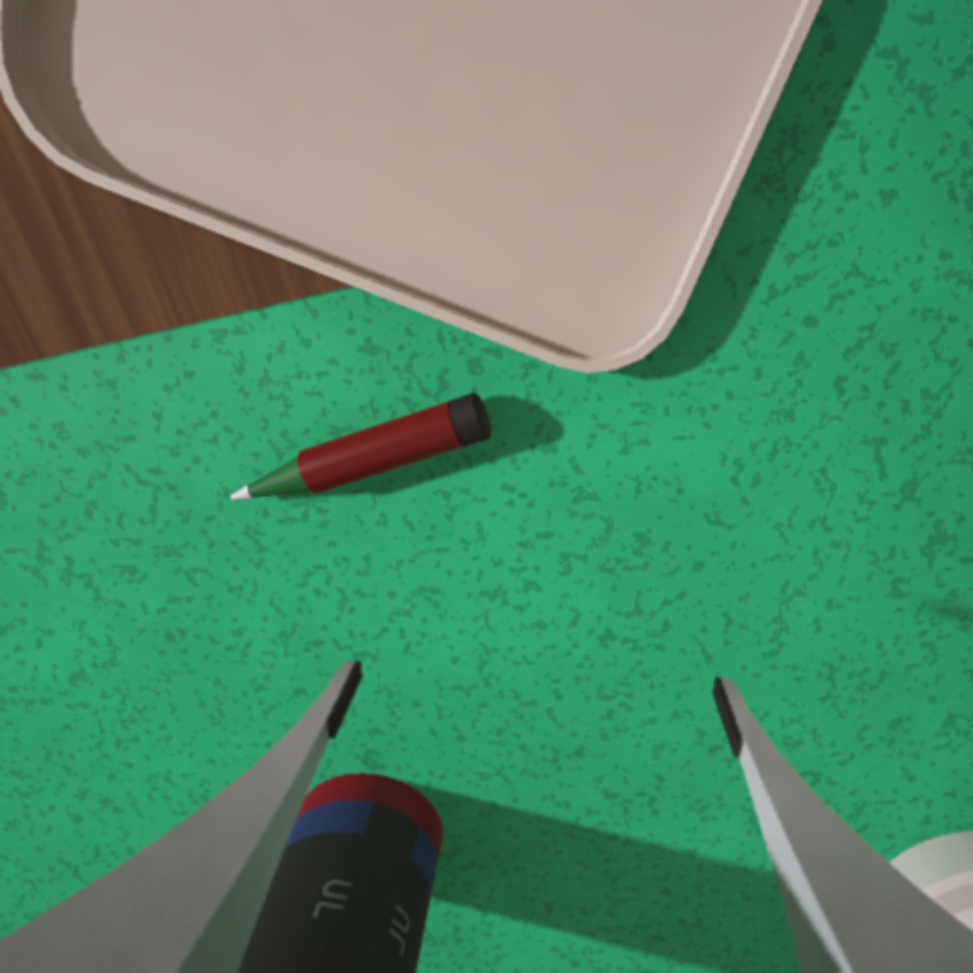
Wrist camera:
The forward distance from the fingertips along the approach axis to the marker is 90 mm.
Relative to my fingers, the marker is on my left.
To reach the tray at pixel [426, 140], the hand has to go left.
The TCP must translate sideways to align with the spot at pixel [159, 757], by 174 mm left.
